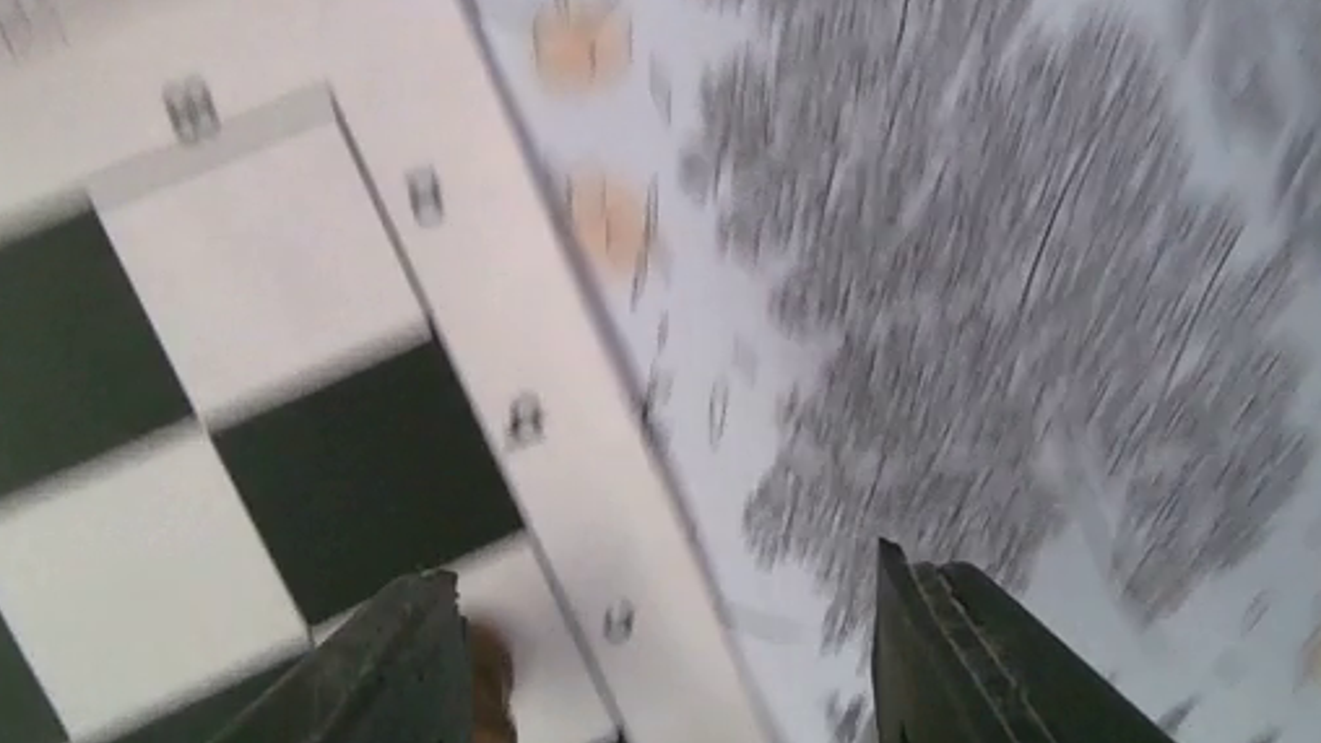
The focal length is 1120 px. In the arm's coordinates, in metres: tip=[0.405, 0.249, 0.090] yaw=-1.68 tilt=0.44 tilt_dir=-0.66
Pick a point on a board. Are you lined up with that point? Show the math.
Board: pixel (105, 362)
Where the gripper would land: (576, 417)
Error right in the image ≈ -0.068 m
Error up in the image ≈ 0.013 m
Image right, in the arm's axes = (cos(yaw), sin(yaw)) = (cos(-1.68), sin(-1.68)) = (-0.109, -0.994)
Image up, in the arm's axes = (-sin(yaw), cos(yaw)) = (0.994, -0.109)
Move = error right × image right + error up × image up = -0.068 × (-0.109, -0.994) + 0.013 × (0.994, -0.109) = (0.020, 0.066) m
Goal = tip + move = (0.405, 0.249) + (0.020, 0.066) = (0.425, 0.315) m
Distance to move = √(0.020² + 0.066²) = 0.069 m
Lined up (within 0.02 m)? 0.069 ≥ 0.02, so no
